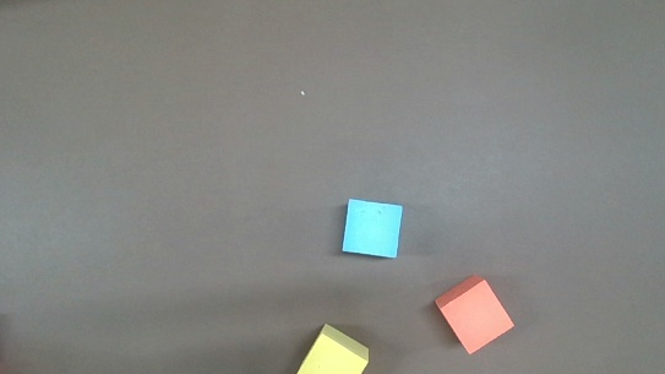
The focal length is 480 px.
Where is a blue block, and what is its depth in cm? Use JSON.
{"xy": [371, 233], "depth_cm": 53.1}
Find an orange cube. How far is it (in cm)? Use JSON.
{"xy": [472, 309], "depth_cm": 53.6}
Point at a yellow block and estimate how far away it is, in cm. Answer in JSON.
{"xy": [336, 361], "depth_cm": 53.1}
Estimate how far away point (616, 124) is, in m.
0.581
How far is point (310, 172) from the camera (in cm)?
58.9
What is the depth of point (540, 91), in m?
0.582
